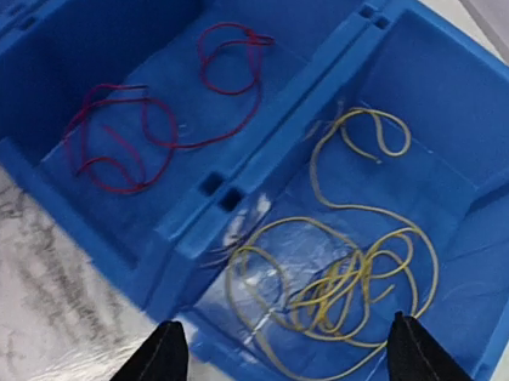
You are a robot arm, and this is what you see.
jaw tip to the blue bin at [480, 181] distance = 0.26 metres
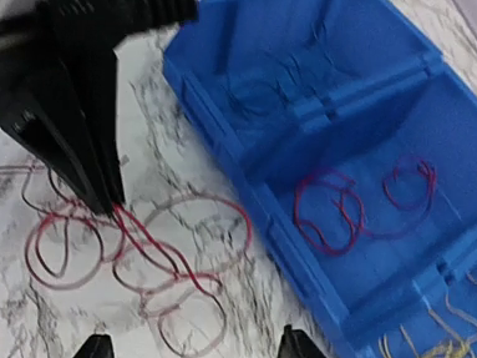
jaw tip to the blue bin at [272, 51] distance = 0.43 metres
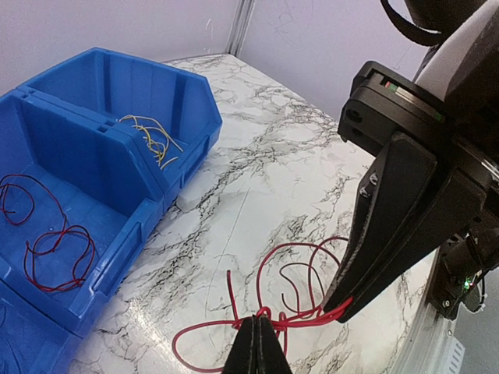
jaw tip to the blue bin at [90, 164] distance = 0.23 metres
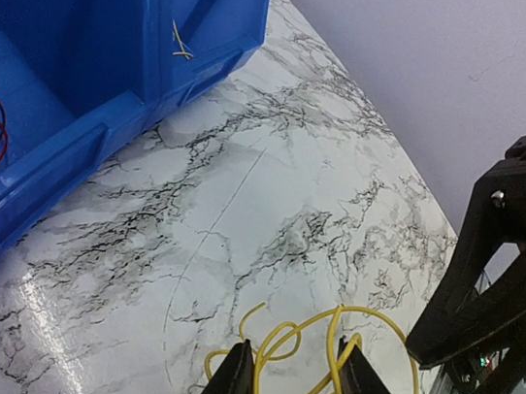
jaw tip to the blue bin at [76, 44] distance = 0.19 metres
